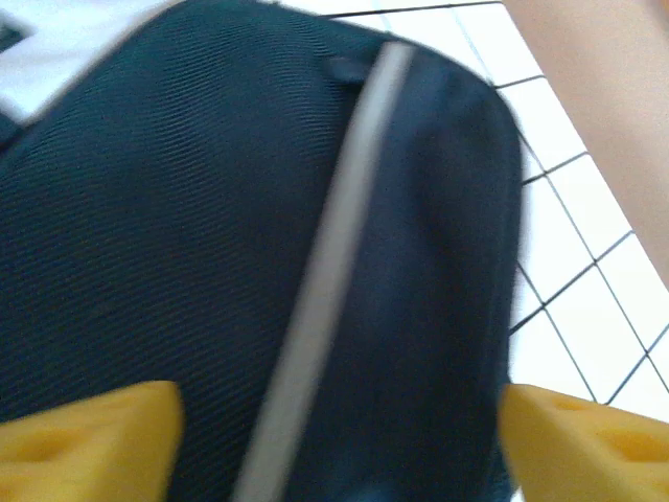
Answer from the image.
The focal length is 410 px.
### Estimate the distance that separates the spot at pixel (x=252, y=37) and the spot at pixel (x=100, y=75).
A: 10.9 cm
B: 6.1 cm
B

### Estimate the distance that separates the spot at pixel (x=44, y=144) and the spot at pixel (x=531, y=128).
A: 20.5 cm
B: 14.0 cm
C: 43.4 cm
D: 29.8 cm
C

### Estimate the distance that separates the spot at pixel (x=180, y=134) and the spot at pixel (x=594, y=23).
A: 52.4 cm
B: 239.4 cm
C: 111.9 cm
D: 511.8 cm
A

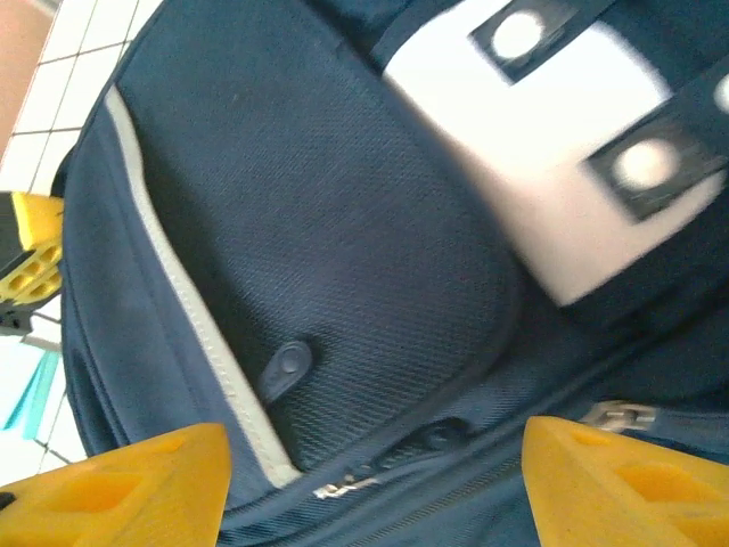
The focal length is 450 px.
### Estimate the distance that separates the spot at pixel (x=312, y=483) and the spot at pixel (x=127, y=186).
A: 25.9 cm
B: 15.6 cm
B

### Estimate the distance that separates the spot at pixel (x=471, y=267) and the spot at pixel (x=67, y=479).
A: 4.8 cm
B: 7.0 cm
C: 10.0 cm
C

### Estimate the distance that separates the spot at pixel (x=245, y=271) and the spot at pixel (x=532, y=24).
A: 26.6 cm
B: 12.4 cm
B

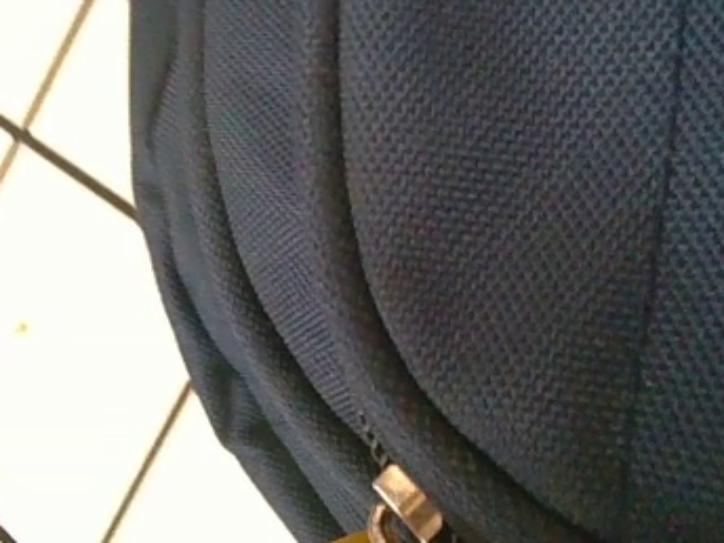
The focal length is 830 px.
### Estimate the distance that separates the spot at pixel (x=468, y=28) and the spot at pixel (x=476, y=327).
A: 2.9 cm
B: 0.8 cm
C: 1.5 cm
A

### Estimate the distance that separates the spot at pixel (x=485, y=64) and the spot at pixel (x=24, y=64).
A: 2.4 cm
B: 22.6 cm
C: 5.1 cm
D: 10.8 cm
B

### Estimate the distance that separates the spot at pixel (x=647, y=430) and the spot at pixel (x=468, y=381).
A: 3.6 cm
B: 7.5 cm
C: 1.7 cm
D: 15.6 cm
C

